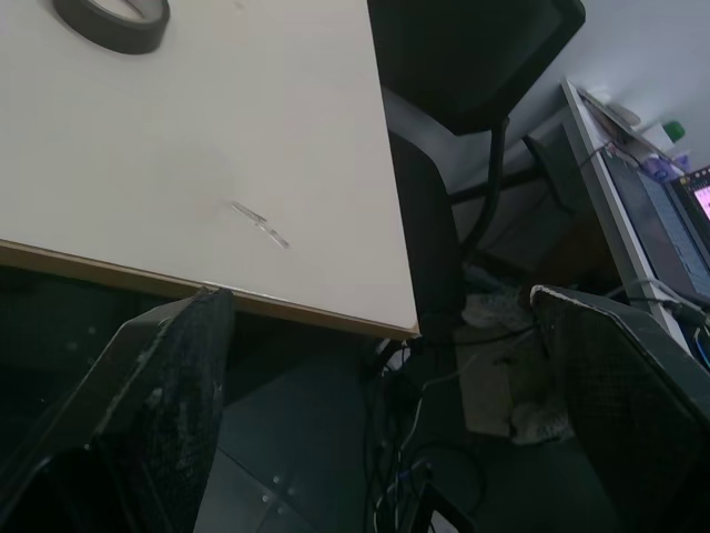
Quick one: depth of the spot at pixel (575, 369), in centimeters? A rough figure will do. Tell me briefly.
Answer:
Looks like 9 cm.
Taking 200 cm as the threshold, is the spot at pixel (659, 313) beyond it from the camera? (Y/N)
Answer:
N
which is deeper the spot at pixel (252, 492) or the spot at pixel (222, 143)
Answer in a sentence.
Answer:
The spot at pixel (252, 492) is the farther one.
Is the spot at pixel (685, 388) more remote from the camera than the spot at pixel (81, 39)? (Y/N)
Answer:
N
